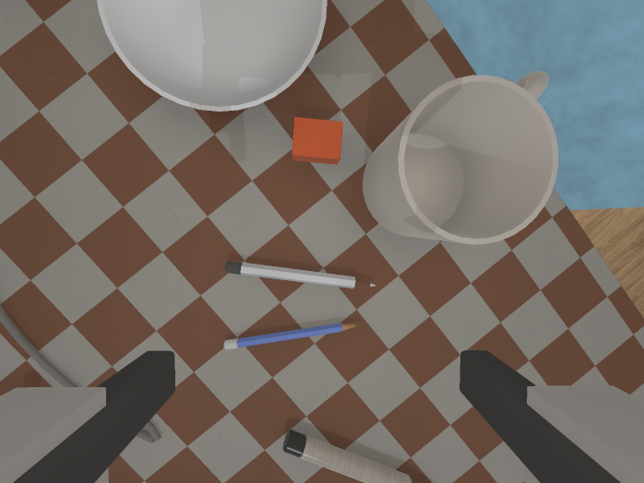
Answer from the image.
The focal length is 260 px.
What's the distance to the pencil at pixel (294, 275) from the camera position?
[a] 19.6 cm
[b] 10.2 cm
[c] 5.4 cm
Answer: a
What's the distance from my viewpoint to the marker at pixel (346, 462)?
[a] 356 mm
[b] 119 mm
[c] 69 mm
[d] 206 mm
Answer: d
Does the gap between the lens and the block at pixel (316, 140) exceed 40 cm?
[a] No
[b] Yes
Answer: a
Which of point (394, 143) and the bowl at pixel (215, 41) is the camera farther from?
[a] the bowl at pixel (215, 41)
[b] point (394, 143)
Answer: a
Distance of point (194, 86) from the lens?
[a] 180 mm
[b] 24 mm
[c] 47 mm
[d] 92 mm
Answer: a
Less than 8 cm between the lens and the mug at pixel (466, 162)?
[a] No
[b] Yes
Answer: a
